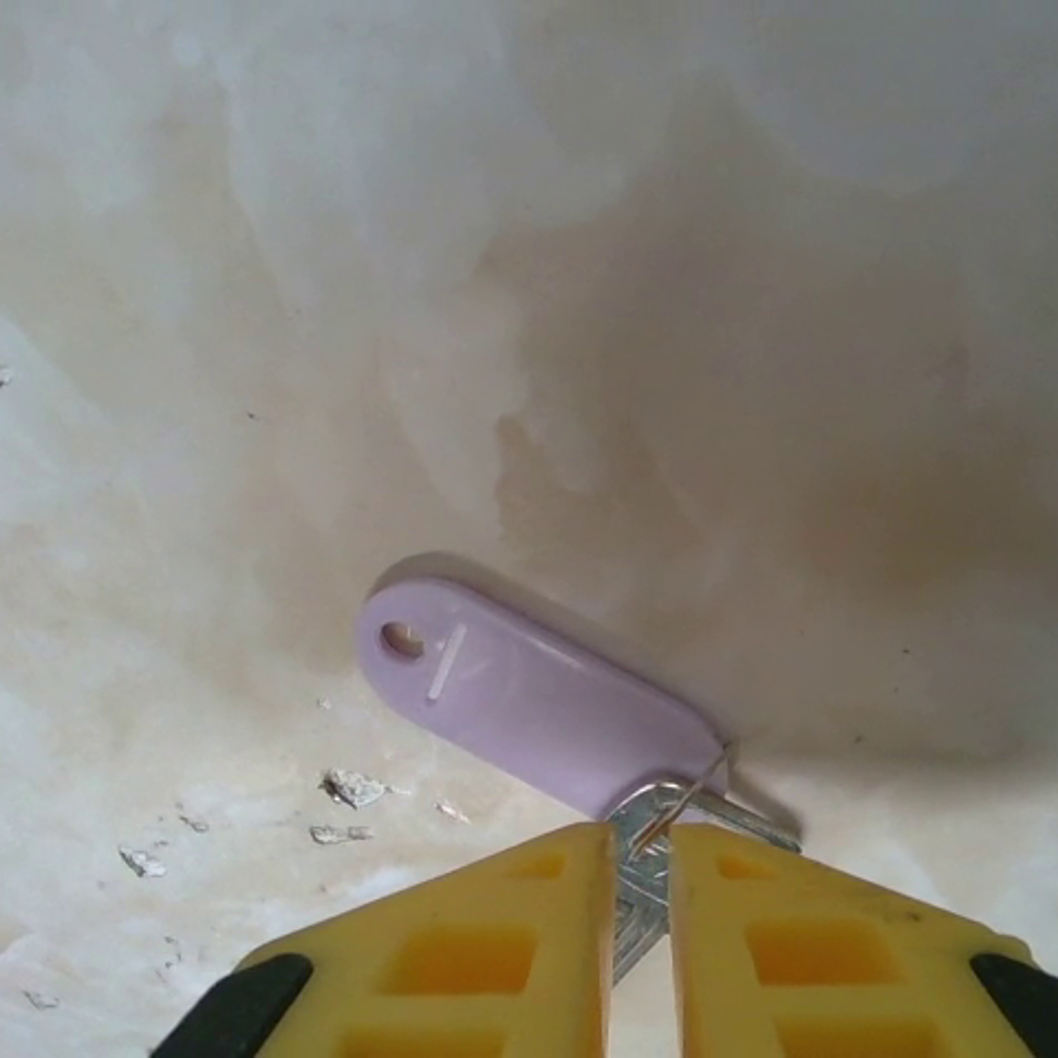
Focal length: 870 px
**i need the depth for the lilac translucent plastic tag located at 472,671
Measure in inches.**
4

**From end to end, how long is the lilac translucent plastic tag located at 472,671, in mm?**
42

